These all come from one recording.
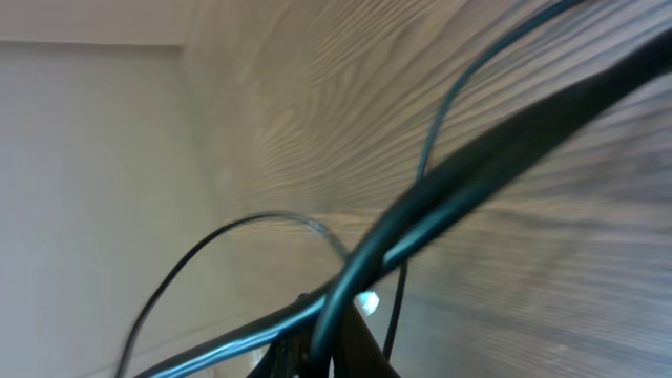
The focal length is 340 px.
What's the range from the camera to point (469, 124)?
7.8 inches
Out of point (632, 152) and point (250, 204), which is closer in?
point (632, 152)
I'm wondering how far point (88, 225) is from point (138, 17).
15.8 inches
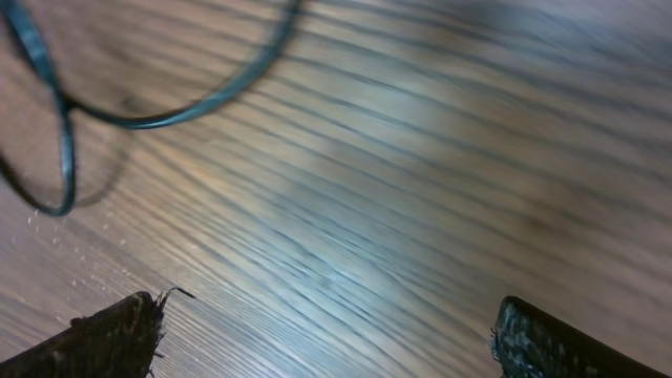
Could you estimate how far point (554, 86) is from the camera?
4.0 inches
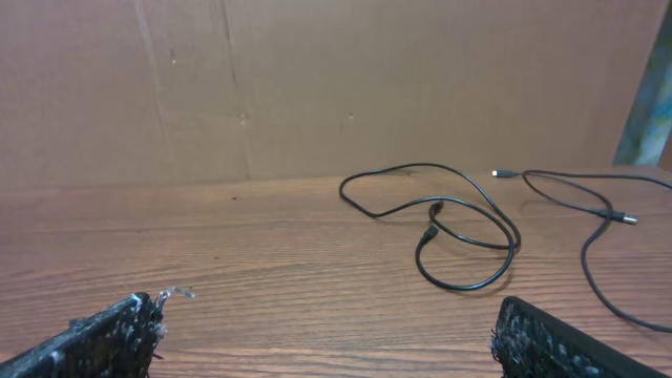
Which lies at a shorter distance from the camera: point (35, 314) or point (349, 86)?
point (35, 314)
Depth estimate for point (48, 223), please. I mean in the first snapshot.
24.8 inches
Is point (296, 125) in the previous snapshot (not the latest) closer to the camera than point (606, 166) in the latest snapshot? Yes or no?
yes
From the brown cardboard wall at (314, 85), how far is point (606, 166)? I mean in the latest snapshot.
21.5 inches
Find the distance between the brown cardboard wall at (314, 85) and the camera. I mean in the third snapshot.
22.7 inches
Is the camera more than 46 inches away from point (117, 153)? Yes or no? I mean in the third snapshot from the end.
no
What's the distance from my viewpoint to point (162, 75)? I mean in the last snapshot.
22.7 inches
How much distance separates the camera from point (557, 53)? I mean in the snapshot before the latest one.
3.9 inches
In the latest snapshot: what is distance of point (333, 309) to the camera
13.4 inches
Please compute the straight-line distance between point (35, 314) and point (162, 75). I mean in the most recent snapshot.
15.5 inches
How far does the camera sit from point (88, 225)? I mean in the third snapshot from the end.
26.1 inches
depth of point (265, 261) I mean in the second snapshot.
6.2 inches
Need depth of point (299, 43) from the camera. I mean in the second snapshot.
4.8 inches
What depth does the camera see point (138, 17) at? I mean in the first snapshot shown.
22.4 inches
